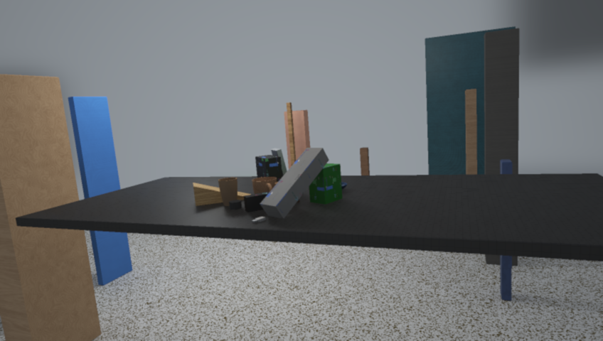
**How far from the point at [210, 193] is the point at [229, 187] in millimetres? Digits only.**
93

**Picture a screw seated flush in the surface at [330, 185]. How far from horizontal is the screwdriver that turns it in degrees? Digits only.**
0

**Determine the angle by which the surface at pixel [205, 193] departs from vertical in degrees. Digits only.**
0

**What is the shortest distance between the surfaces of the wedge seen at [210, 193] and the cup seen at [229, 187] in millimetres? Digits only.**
17

